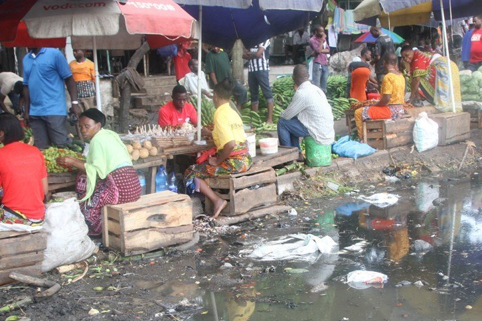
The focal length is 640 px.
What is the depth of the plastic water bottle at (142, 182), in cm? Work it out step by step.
Edges: (140, 172), (145, 194)
Actual size ≈ 28.7 cm
Apparent size = sqrt((145 - 140)^2 + (194 - 172)^2) = 23 px
Depth = focal length * actual size / apparent size = 640 * 28.7 / 23 = 798.6 cm
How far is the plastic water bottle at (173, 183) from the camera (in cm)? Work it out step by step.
Edges: (173, 172), (173, 192)
Actual size ≈ 27.5 cm
Apparent size = 192 - 172 = 20 px
Depth = focal length * actual size / apparent size = 640 * 27.5 / 20 = 880.0 cm
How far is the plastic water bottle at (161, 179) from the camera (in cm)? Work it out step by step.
Edges: (161, 165), (161, 191)
Actual size ≈ 33.7 cm
Apparent size = 191 - 165 = 26 px
Depth = focal length * actual size / apparent size = 640 * 33.7 / 26 = 829.5 cm
